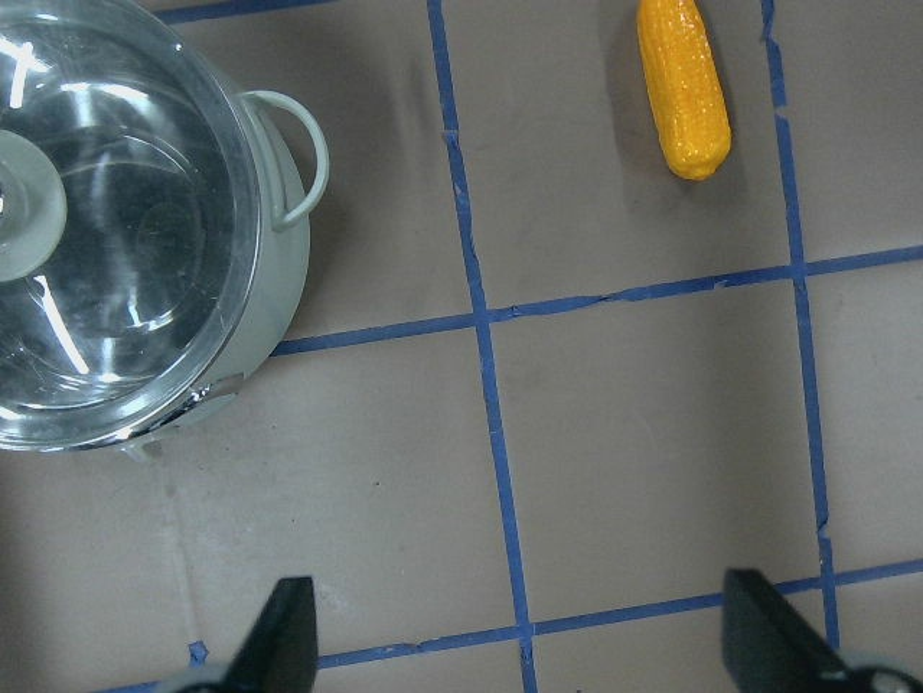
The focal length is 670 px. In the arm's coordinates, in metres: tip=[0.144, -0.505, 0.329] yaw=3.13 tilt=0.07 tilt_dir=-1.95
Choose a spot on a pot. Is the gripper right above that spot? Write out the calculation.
Pot: pixel (155, 202)
Going straight down, the gripper lands at: (471, 414)
Offset right in the picture ≈ -0.203 m
Offset up in the picture ≈ 0.148 m
Picture right, in the arm's axes = (cos(yaw), sin(yaw)) = (cos(3.13), sin(3.13)) = (-1.000, 0.012)
Picture up, in the arm's axes = (-sin(yaw), cos(yaw)) = (-0.012, -1.000)
Move = offset right · picture right + offset up · picture up = -0.203 · (-1.000, 0.012) + 0.148 · (-0.012, -1.000) = (0.201, -0.150) m
Goal = tip + move = (0.144, -0.505) + (0.201, -0.150) = (0.345, -0.655) m
Distance to move = √(0.201² + (-0.150)²) = 0.251 m
Lined up (within 0.02 m)? 0.251 ≥ 0.02, so no
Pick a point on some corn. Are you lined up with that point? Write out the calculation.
Corn: pixel (684, 87)
Going straight down, the gripper lands at: (471, 414)
Offset right in the picture ≈ 0.142 m
Offset up in the picture ≈ 0.221 m
Picture right, in the arm's axes = (cos(yaw), sin(yaw)) = (cos(3.13), sin(3.13)) = (-1.000, 0.012)
Picture up, in the arm's axes = (-sin(yaw), cos(yaw)) = (-0.012, -1.000)
Move = offset right · picture right + offset up · picture up = 0.142 · (-1.000, 0.012) + 0.221 · (-0.012, -1.000) = (-0.145, -0.219) m
Goal = tip + move = (0.144, -0.505) + (-0.145, -0.219) = (-0.001, -0.724) m
Distance to move = √((-0.145)² + (-0.219)²) = 0.263 m
Lined up (within 0.02 m)? 0.263 ≥ 0.02, so no
